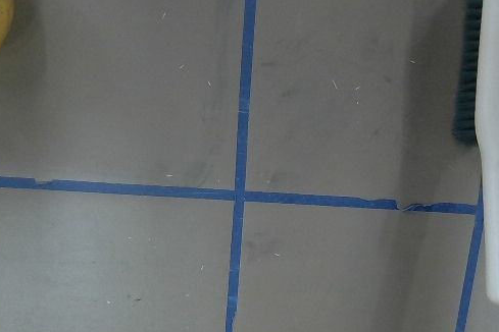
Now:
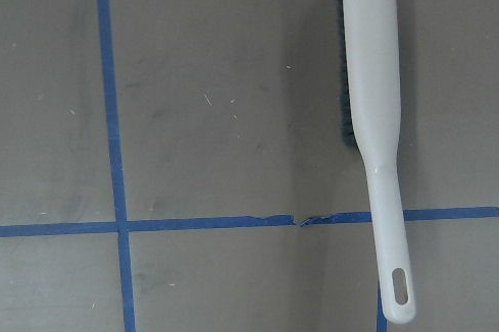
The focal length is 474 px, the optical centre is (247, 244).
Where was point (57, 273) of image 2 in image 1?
[173, 233]
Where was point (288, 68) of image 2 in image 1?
[412, 63]
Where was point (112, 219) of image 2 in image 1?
[231, 188]
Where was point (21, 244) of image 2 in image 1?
[144, 203]
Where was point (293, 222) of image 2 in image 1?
[397, 207]
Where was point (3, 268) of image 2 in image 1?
[124, 224]
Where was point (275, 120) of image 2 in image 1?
[393, 110]
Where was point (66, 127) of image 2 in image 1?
[202, 98]
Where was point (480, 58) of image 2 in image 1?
out of view
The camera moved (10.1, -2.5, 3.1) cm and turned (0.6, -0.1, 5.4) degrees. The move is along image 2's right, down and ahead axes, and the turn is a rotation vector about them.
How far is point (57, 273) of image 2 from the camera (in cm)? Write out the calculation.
Match in image 1: (173, 233)
Lens distortion: small
Without the rotation = (173, 233) rotated by (-0.6, 0.1, -5.4) degrees = (173, 245)
Parallax in x = 173 - 57 = 116 px
Pixels from centre = 173 - 247 = -74 px
Depth = (focal length * move right - pixels from centre * move ahead) / parallax = (474 * 10.1 - (-74) * 3.1) / 116 = (4787.4 - (-229.4)) / 116 = 5016.8 / 116 = 43.2 cm
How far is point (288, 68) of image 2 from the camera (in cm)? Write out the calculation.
Match in image 1: (412, 63)
Lens distortion: small
Without the rotation = (412, 63) rotated by (-0.6, 0.1, -5.4) degrees = (395, 54)
Parallax in x = 395 - 288 = 107 px
Pixels from centre = 395 - 247 = 148 px
Depth = (focal length * move right - pixels from centre * move ahead) / parallax = (474 * 10.1 - 148 * 3.1) / 107 = (4787.4 - 458.8) / 107 = 4328.6 / 107 = 40.5 cm
